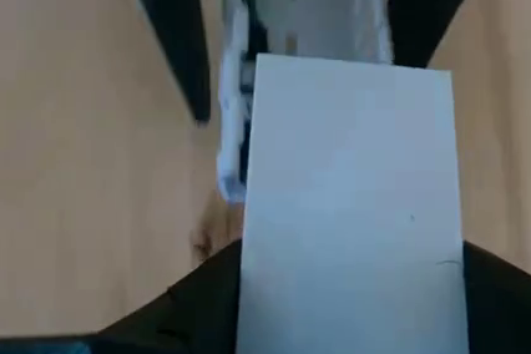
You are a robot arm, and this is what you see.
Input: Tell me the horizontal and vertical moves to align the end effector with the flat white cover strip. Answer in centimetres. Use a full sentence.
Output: In the plane at right angles to the fingers, the tool must move to align with the flat white cover strip by 0.3 cm to the left and 1.8 cm up.
